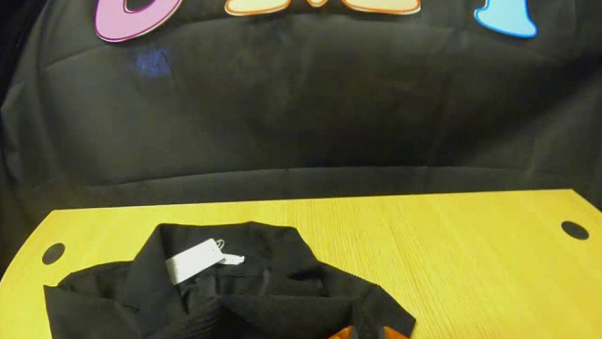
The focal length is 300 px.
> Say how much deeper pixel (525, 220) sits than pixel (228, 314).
~15.8 cm
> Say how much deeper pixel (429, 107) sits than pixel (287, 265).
~23.6 cm
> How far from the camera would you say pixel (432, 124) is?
~51.3 cm
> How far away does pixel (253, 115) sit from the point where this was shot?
~51.5 cm
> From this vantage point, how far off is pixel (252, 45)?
~46.7 cm
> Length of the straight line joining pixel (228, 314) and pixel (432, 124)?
~50.7 cm
